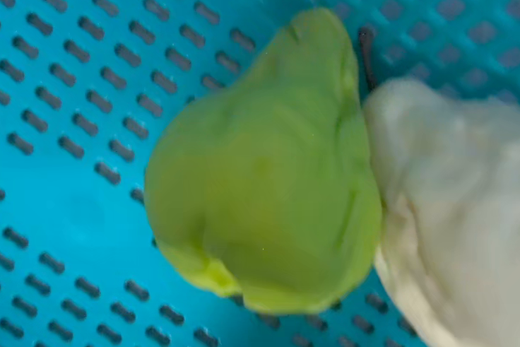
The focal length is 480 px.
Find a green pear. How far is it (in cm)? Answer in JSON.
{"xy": [266, 177], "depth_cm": 10.7}
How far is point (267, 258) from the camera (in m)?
0.11
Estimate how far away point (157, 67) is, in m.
0.17
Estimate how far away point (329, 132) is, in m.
0.12
